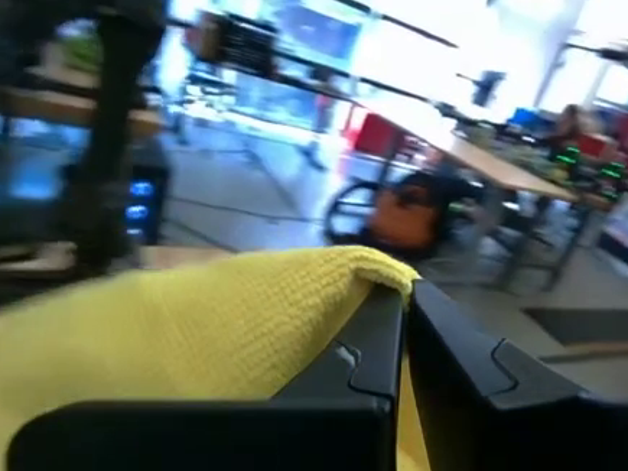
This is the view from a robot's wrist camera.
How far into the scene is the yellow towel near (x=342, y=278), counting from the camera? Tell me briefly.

Roughly 0.3 feet from the viewpoint.

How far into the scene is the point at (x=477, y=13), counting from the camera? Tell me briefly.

Roughly 14.8 feet from the viewpoint.

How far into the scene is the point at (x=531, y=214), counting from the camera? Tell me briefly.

Roughly 10.3 feet from the viewpoint.

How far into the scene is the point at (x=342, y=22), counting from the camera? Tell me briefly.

Roughly 14.7 feet from the viewpoint.

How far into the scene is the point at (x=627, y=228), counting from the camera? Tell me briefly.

Roughly 14.0 feet from the viewpoint.

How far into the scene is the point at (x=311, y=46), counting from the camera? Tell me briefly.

Roughly 14.9 feet from the viewpoint.

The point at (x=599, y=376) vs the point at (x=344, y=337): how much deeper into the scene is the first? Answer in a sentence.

The point at (x=599, y=376) is 7.8 feet farther back.

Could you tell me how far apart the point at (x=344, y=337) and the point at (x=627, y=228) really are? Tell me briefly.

About 17.1 feet apart.

